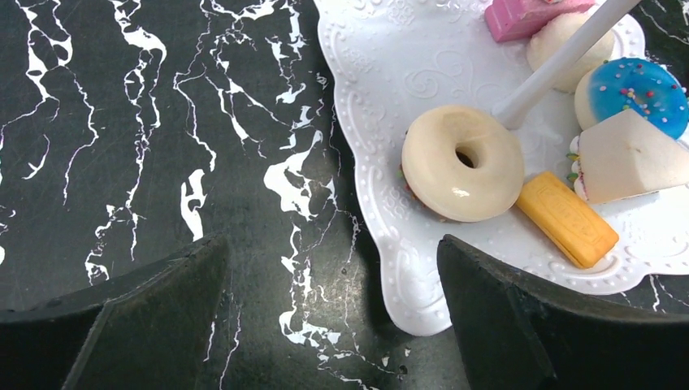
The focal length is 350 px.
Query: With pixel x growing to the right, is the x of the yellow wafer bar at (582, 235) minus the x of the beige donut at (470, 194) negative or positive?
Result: positive
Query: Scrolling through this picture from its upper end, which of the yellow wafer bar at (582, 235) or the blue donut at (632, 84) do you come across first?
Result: the blue donut
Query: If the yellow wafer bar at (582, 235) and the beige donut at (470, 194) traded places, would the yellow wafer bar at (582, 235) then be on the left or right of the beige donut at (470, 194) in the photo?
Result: left
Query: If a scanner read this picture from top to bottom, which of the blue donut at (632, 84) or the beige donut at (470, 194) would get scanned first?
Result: the blue donut
